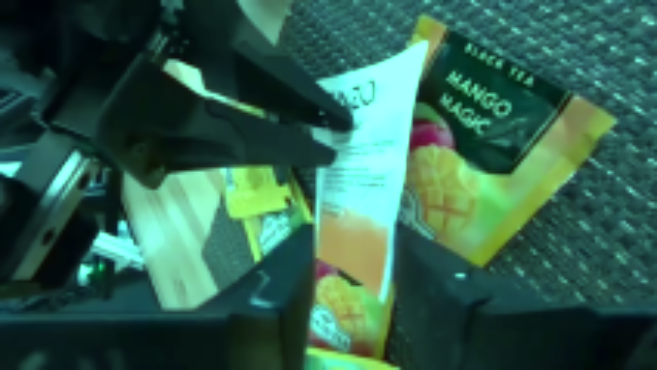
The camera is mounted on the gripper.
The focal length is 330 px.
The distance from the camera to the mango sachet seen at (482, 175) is 0.105 m.
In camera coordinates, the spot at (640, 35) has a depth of 0.077 m.
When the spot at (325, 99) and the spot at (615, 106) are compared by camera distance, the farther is the spot at (325, 99).
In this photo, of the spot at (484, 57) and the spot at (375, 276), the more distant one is the spot at (375, 276).
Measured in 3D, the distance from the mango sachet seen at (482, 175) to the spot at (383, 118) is 0.040 m.
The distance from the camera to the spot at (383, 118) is 0.123 m.
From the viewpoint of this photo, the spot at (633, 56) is 0.078 m away.
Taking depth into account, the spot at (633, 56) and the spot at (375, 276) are 0.095 m apart.
